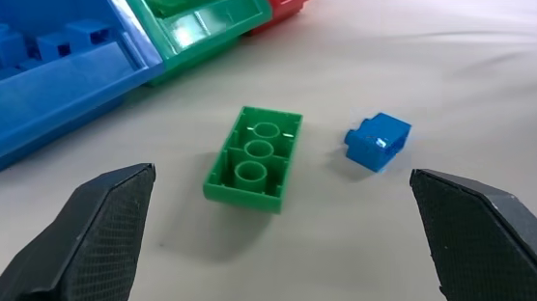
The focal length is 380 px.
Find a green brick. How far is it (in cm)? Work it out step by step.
Location: (249, 175)
Edges: (221, 149), (290, 165)
Apparent size = sqrt((290 - 221)^2 + (165 - 149)^2) = 71 px
Real size ≈ 3.1 cm
Distance from the camera = focal length * real size / apparent size = 380 * 3.1 / 71 = 16.6 cm
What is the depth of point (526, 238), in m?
0.065
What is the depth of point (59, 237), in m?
0.064
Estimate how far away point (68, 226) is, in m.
0.066
